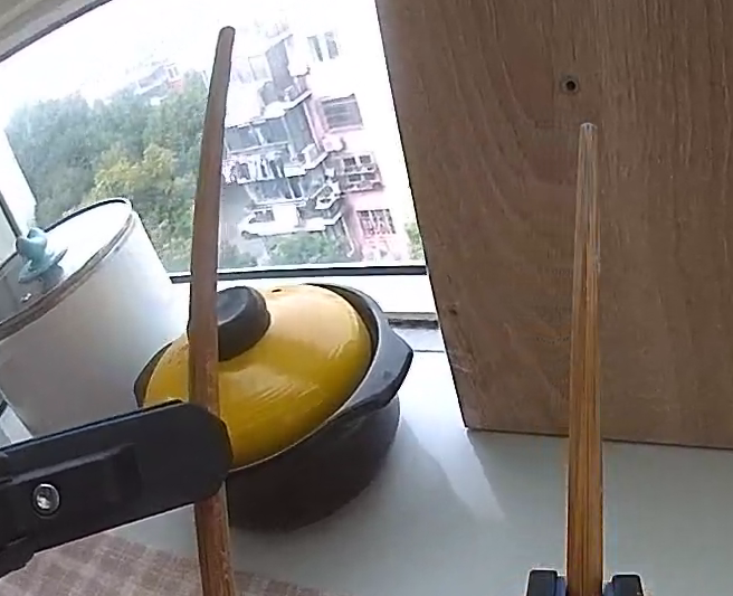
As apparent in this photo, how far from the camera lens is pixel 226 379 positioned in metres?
0.377

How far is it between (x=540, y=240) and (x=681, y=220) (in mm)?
71

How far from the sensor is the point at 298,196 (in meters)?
0.568

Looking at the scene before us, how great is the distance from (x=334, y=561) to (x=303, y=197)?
303mm

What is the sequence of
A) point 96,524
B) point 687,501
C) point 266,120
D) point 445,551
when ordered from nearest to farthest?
1. point 96,524
2. point 687,501
3. point 445,551
4. point 266,120

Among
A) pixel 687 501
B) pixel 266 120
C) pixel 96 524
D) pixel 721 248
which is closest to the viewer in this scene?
pixel 96 524

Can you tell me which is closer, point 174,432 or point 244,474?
point 174,432

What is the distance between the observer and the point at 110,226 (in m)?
0.506

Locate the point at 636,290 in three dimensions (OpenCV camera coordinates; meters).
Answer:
(0.132, -0.006, 0.322)

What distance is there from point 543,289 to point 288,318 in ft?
0.487

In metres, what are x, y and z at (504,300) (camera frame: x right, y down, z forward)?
(0.073, 0.001, 0.362)

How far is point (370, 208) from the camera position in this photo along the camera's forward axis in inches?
21.32

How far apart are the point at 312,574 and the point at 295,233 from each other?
0.307 meters

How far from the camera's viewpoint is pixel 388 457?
427 mm

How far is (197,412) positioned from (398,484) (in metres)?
0.293

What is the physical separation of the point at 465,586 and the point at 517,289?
15.8cm

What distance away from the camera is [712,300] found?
0.303m

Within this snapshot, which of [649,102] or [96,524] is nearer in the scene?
[96,524]

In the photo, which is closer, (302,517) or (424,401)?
(302,517)

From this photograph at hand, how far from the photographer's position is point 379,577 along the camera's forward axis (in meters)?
0.355

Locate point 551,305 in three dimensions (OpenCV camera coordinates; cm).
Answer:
(9.6, 0.4, 34.9)

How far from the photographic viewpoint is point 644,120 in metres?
0.279

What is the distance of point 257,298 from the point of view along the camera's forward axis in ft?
1.288
